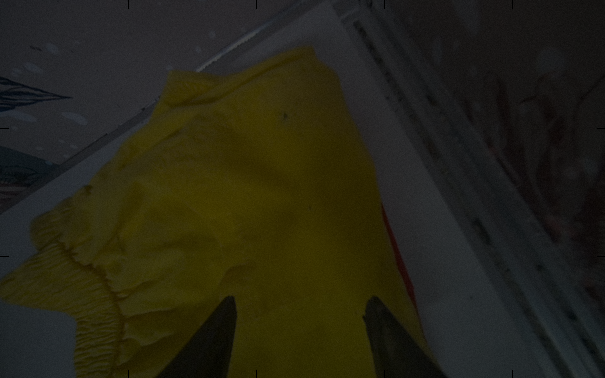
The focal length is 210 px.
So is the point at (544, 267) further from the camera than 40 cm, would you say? no
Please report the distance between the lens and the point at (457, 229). around 18.1 cm
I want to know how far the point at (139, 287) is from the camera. around 16.1 cm
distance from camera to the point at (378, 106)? around 21.8 cm
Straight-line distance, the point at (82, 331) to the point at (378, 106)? around 31.0 cm
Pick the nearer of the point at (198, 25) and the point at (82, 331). the point at (82, 331)
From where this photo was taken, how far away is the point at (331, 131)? around 15.9 cm
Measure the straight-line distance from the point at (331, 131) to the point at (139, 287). around 18.3 cm
